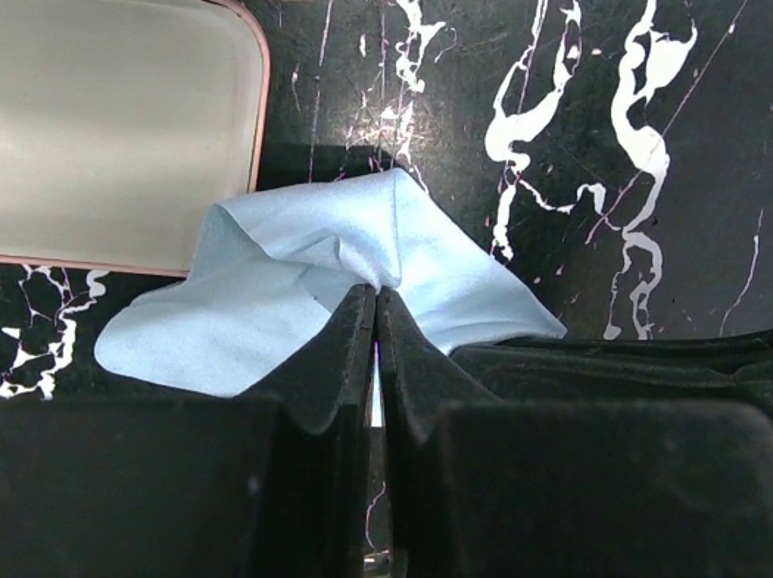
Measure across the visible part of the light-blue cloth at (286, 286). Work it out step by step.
Physical size ≈ 11.1 cm
Edge pixels: (114, 318), (482, 250)
Size in pixels = √((482 − 114)² + (318 − 250)²) = 374 px
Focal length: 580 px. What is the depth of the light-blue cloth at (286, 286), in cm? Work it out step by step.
Depth = focal length × physical size ÷ size in pixels = 580 × 11.1 ÷ 374 = 17.2 cm
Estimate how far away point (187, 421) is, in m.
0.03
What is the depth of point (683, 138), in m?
0.18
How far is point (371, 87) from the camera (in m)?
0.15
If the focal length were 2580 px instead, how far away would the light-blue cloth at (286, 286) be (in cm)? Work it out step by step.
Depth = focal length × physical size ÷ size in pixels = 2580 × 11.1 ÷ 374 = 76.6 cm
